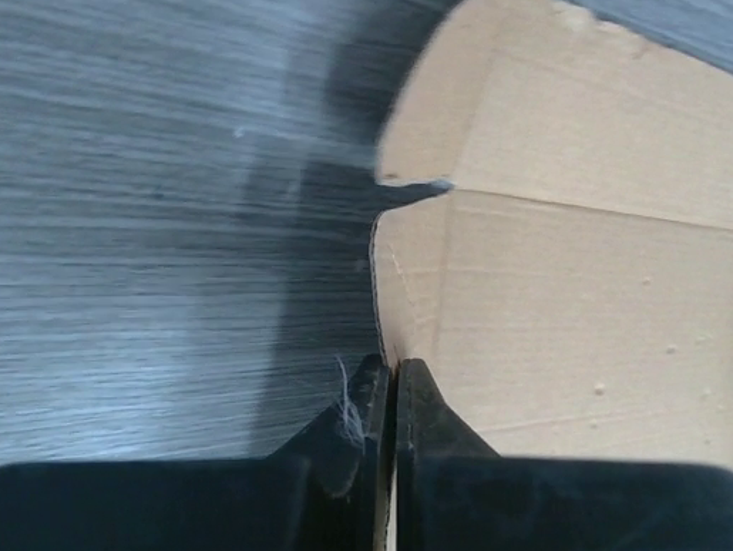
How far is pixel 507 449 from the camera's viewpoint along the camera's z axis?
0.736ft

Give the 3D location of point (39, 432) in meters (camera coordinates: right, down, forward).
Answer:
(-0.088, 0.042, 0.151)

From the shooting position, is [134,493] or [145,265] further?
[145,265]

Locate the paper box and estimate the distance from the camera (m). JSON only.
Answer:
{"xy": [605, 323], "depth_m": 0.229}

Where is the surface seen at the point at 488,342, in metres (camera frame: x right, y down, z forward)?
(0.046, 0.025, 0.205)

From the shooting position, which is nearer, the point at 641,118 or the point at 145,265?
the point at 145,265

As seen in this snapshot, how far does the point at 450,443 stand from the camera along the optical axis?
0.09 meters

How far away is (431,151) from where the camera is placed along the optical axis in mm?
170

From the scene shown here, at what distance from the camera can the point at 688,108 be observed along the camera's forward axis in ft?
0.68

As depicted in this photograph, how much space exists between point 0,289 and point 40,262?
1.1 centimetres

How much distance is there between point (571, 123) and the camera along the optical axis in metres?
0.19

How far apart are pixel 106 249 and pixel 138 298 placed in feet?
0.05

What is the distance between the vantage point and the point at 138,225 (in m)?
0.14

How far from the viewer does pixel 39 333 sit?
0.460 ft

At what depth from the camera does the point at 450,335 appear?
0.20m

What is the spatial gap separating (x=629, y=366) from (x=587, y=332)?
0.04m

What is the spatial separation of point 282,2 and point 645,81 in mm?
133

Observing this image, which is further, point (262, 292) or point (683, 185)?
point (683, 185)
